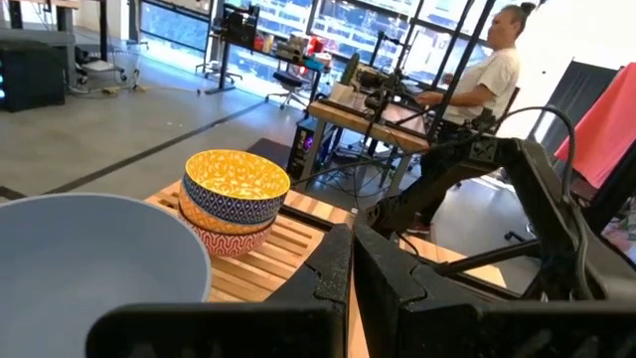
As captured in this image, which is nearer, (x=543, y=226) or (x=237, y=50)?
(x=543, y=226)

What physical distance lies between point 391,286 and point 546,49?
509.4cm

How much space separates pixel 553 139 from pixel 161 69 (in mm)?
5336

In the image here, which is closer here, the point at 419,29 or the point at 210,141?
the point at 210,141

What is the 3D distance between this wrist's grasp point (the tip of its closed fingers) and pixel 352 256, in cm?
2.7

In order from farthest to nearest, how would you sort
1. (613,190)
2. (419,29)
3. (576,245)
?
(419,29)
(613,190)
(576,245)

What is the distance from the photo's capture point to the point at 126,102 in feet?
11.130

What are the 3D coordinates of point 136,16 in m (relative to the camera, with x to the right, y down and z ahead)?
(-2.739, -2.455, 4.712)

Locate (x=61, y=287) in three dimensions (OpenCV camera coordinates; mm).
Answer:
(-188, 76, 230)

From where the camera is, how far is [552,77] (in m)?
3.897

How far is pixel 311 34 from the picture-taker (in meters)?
4.598

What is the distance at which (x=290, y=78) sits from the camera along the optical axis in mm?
4586

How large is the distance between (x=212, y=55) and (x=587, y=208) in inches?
203.64

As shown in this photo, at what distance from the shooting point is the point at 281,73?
4.642 m

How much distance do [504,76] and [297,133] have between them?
5.166 feet

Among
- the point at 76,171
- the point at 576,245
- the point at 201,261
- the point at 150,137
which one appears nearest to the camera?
the point at 201,261

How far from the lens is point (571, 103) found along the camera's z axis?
3.531 meters

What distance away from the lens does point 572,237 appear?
35.1 centimetres

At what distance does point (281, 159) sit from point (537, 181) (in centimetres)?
279.4

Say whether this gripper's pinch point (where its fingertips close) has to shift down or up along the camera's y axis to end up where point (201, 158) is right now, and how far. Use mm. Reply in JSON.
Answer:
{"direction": "up", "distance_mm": 48}

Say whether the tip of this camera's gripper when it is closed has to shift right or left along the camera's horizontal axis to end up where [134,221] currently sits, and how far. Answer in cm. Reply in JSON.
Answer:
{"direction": "left", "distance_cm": 15.7}

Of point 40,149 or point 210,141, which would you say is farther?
point 210,141

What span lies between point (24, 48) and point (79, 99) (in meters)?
0.692

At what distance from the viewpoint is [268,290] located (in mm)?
393

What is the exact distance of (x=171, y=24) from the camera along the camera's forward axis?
4.794 m

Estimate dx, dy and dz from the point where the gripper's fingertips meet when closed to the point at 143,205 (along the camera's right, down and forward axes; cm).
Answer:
(-14.9, -0.1, 14.0)

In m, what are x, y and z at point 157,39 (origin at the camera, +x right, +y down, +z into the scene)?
(-2.524, -2.199, 4.906)
